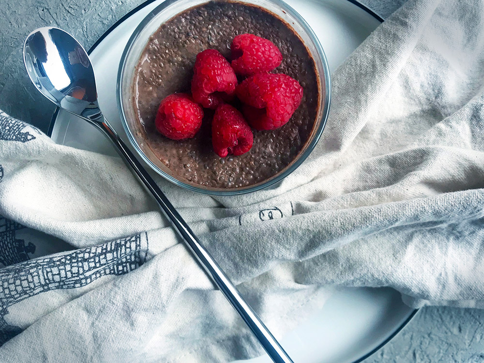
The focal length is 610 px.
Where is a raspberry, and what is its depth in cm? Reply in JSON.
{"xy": [269, 99], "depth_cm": 23.2}
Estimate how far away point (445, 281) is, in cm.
25.6
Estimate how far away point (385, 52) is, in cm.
26.1
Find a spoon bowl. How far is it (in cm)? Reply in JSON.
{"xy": [61, 70], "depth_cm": 26.6}
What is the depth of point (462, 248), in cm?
25.6
